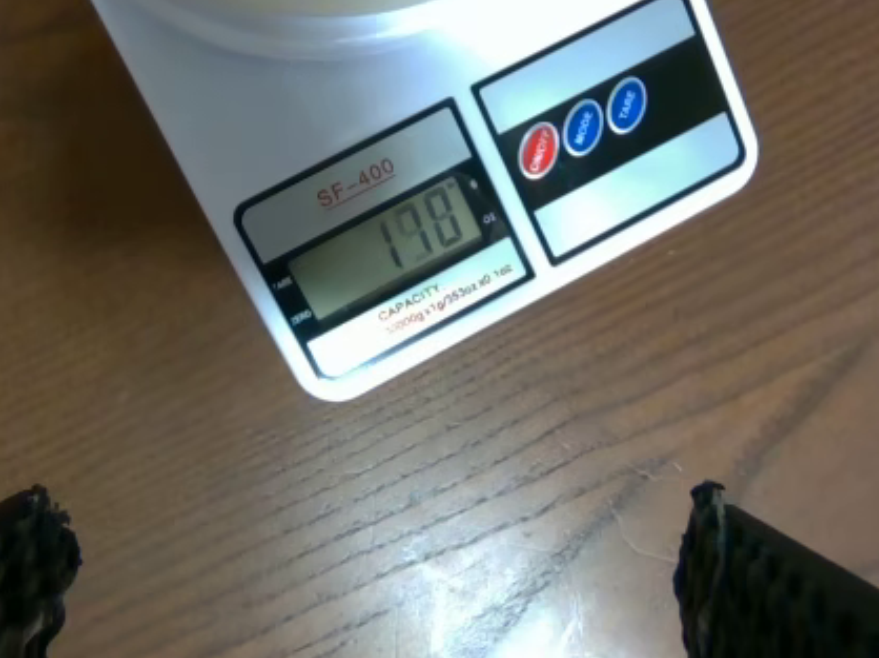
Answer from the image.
Determine the distance from the display at (421, 232) to the scale at (440, 150). A rough figure will do.
1 in
What's the real length of the display, longest dimension? A rough figure will do.
2 in
Before I pick it up, is the display wider than 0.3 in? (yes/no)
yes
